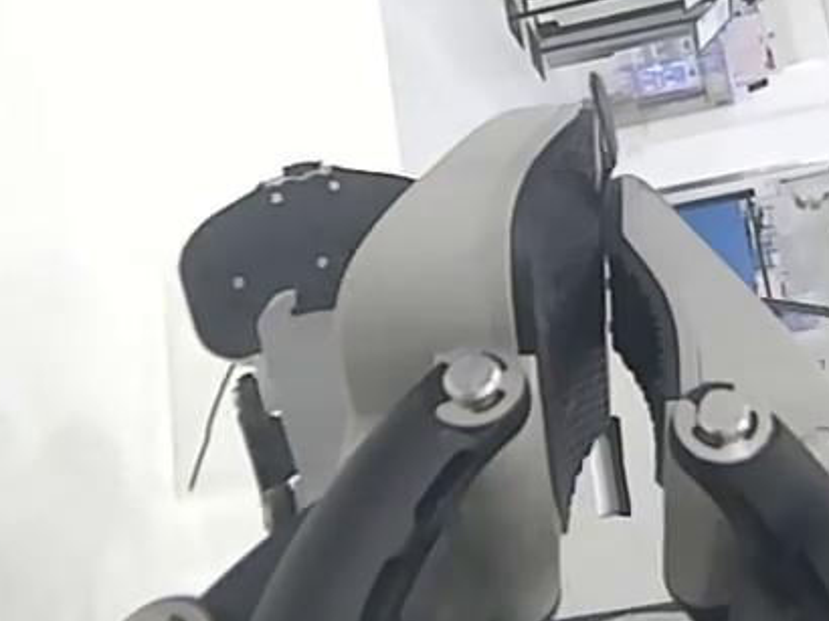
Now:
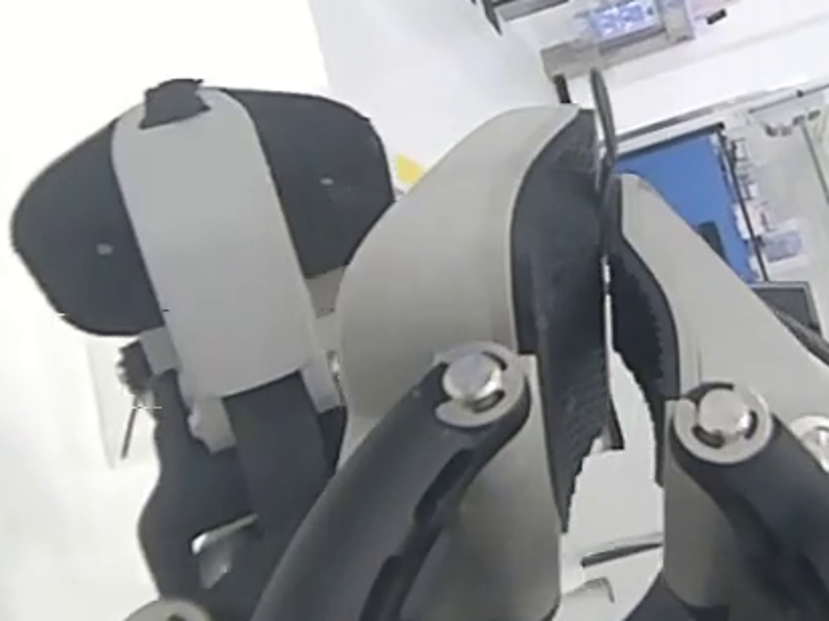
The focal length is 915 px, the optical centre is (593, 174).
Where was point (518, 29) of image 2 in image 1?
[562, 77]
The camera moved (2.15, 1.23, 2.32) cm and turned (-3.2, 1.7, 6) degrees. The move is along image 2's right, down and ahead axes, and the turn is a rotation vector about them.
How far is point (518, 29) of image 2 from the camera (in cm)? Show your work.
In image 1: (562, 77)
Lens distortion: small
Without the rotation = (562, 77) rotated by (3.2, -1.7, -6) degrees = (522, 30)
Shift in x = 522 - 518 = 4 px, too small to triangulate
Estimated depth ≈ 449.5 cm
